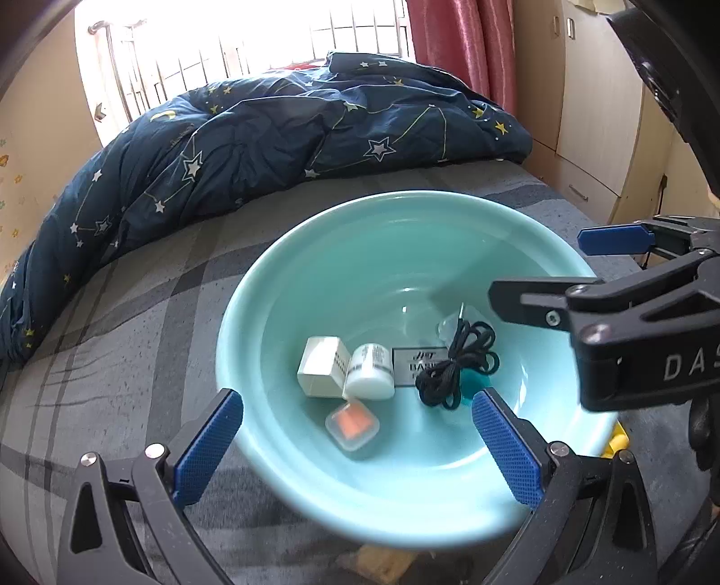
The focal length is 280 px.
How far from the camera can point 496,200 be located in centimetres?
38.0

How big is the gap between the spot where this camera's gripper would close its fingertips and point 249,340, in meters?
0.083

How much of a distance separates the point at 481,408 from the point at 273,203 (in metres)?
0.467

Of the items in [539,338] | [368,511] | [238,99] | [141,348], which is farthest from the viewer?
[238,99]

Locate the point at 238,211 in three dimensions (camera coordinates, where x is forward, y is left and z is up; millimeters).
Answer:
(462, 219, 187)

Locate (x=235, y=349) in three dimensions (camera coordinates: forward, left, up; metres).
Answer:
(0.158, 0.074, -0.024)

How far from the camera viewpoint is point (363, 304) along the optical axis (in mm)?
265

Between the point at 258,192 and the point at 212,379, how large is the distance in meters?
0.368

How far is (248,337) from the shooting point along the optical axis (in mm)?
174

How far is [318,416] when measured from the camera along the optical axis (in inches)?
7.95

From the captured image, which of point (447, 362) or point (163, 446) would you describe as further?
point (447, 362)

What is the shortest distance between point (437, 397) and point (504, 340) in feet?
0.297

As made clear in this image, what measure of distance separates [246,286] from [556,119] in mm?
1243

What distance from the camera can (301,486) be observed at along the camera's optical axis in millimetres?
100

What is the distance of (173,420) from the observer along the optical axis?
216 mm

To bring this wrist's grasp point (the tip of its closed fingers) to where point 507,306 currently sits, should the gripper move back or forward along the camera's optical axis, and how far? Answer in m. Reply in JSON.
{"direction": "back", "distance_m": 0.031}

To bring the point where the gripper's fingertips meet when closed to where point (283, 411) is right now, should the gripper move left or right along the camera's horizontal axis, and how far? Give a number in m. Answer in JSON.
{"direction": "left", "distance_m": 0.045}

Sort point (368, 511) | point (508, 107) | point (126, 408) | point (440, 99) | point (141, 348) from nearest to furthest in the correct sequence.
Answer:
point (368, 511) → point (126, 408) → point (141, 348) → point (440, 99) → point (508, 107)

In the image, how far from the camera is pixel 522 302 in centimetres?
8.6

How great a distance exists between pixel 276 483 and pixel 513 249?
0.243m

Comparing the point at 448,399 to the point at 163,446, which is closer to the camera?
the point at 163,446

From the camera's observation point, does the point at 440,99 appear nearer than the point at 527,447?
No

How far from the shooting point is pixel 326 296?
248 millimetres

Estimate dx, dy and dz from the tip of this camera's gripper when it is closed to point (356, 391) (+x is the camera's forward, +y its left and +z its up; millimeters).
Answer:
(72, -1, -26)

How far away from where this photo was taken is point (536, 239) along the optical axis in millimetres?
190

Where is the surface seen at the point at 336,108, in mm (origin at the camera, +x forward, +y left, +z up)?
(370, 31, 338)

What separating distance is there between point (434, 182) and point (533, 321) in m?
0.428
